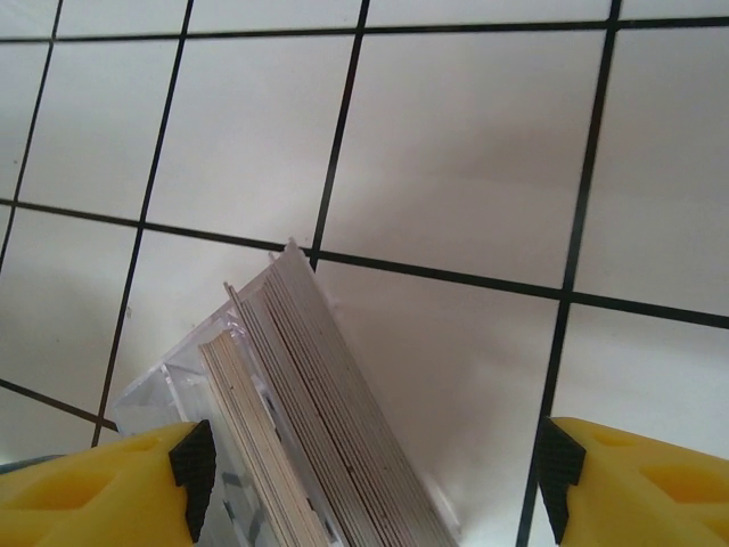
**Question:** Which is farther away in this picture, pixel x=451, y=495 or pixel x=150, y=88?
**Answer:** pixel x=150, y=88

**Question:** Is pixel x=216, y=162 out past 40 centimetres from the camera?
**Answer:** no

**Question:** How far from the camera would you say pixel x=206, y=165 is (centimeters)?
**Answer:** 21.7 centimetres

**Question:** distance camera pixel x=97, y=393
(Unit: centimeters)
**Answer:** 22.5 centimetres

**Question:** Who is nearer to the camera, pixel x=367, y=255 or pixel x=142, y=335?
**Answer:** pixel x=367, y=255

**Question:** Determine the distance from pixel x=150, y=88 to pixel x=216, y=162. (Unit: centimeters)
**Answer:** 6.4 centimetres

